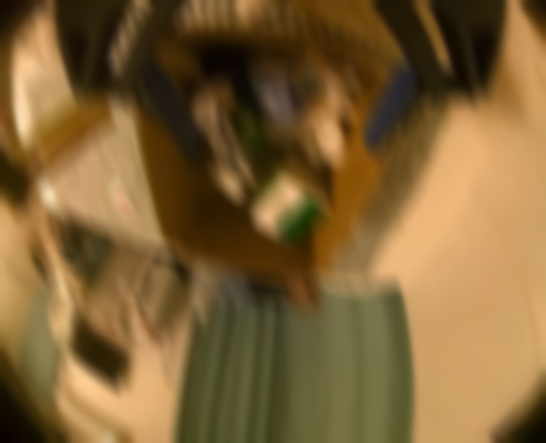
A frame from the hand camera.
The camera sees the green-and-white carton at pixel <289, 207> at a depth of 282 mm.
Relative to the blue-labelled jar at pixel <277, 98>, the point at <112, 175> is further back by 171 mm.
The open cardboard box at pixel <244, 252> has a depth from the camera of 291 mm.
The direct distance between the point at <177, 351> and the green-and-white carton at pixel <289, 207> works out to 1948 mm.
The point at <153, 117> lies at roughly 70 mm from the camera.
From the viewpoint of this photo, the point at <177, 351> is 1395 mm away.
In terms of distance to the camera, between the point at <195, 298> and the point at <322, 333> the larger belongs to the point at <195, 298>.
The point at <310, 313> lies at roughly 1521 mm from the camera.
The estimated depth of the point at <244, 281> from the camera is 1572 mm.
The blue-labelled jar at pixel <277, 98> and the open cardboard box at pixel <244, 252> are 205 mm apart.
